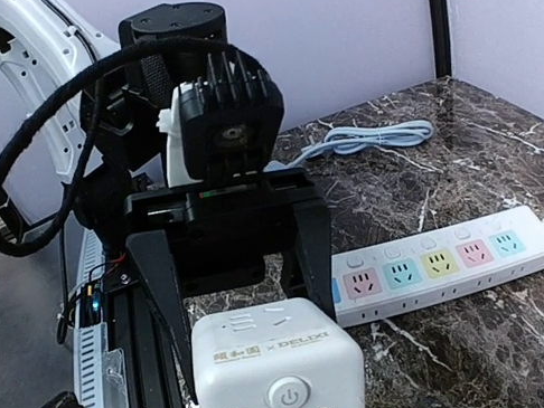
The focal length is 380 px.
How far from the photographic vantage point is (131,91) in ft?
0.825

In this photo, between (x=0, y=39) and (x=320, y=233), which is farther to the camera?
(x=0, y=39)

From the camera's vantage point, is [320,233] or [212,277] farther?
[212,277]

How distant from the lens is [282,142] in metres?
0.700

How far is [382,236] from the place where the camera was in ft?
1.489

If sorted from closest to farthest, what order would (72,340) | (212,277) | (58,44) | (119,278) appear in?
(212,277) → (58,44) → (72,340) → (119,278)

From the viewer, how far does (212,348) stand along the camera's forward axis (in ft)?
0.401

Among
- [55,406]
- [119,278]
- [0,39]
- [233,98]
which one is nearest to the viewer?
[55,406]

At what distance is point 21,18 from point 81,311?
0.374 metres

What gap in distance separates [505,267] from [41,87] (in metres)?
0.535

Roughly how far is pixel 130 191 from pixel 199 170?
0.379 metres

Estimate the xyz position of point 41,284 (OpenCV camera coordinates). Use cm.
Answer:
(-36.7, 12.6, 52.8)

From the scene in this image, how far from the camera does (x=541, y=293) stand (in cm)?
33.0

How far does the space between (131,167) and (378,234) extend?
0.306 metres

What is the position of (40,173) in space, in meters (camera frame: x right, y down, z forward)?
(-0.449, -0.065, 0.655)

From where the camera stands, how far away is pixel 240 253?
0.207 meters

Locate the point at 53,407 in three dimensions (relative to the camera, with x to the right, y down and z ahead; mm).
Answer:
(-53, 49, 74)

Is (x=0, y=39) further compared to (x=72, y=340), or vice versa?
(x=72, y=340)

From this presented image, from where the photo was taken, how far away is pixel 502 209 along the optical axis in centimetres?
43.8

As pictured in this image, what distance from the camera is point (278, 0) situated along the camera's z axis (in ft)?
2.127

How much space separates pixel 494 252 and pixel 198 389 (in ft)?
1.159

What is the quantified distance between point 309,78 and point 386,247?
0.466m

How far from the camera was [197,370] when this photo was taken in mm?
114
